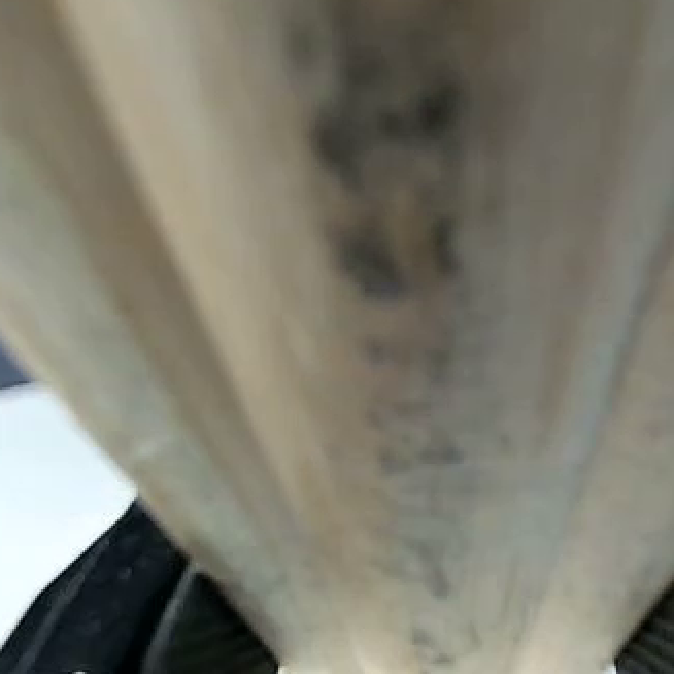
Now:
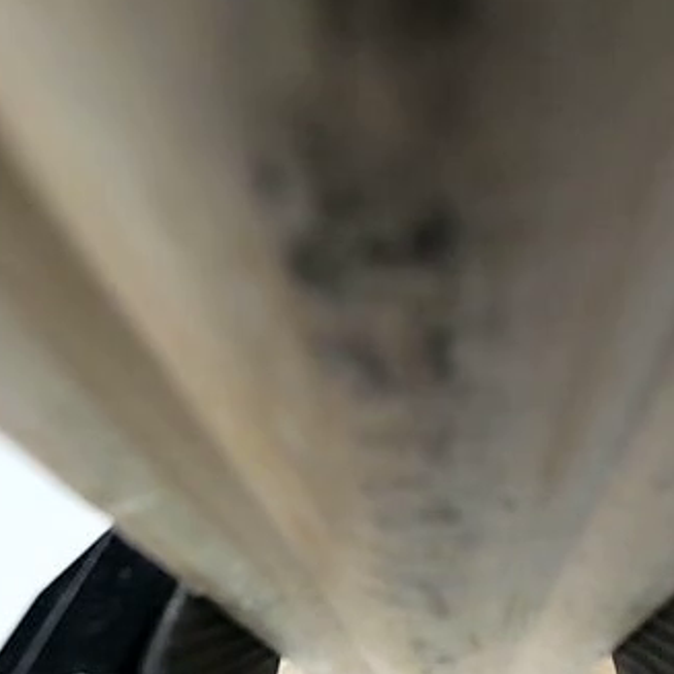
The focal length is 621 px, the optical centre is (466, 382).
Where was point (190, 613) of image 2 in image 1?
on the gripper
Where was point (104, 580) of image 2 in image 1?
on the gripper
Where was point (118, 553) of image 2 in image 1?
on the gripper
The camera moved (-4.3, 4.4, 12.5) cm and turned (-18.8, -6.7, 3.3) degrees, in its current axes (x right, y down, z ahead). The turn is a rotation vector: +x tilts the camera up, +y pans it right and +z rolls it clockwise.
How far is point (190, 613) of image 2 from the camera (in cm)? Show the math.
Match in image 1: it moves with the camera, so can't triangulate
Estimated depth ≈ 6.1 cm
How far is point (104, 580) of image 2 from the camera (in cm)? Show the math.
Match in image 1: it moves with the camera, so can't triangulate
Estimated depth ≈ 6.2 cm
